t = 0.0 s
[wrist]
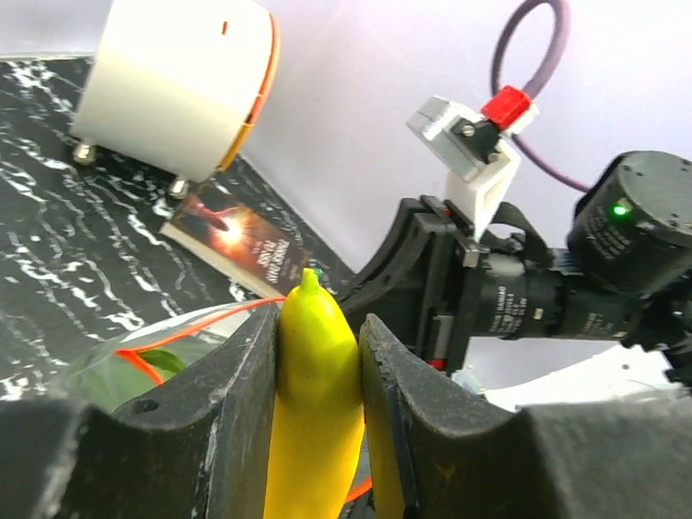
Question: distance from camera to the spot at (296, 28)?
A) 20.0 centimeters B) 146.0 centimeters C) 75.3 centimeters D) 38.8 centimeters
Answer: C

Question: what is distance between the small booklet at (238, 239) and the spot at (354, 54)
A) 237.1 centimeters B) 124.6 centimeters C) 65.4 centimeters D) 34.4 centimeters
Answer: D

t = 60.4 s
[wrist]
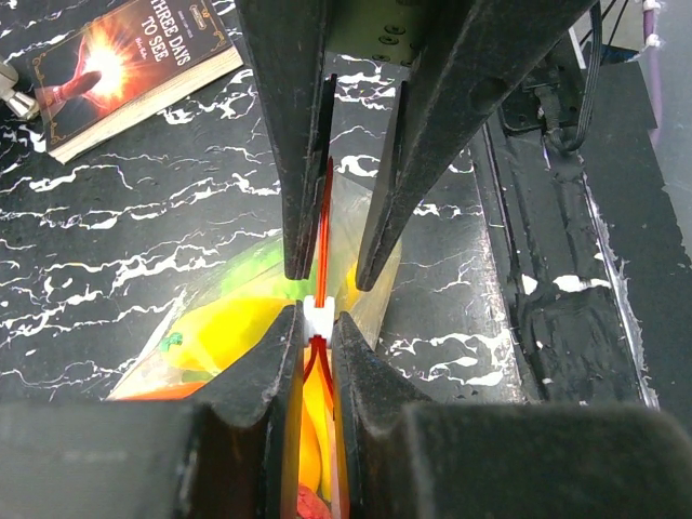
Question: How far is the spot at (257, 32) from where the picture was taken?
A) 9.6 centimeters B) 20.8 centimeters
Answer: A

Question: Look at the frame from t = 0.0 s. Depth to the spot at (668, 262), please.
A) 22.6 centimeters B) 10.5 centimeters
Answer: A

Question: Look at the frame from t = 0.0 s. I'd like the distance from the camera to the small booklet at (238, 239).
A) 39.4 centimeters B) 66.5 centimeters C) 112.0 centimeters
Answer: B

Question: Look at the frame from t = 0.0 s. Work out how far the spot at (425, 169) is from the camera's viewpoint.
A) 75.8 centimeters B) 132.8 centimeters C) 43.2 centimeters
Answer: A

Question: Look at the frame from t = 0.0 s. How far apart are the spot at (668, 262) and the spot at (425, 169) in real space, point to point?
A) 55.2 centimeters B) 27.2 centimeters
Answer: A

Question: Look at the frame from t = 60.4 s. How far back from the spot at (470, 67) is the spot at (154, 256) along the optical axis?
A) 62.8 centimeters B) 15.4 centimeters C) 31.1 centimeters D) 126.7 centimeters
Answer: C

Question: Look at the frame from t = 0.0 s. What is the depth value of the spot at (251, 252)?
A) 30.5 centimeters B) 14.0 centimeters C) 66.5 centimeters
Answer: C

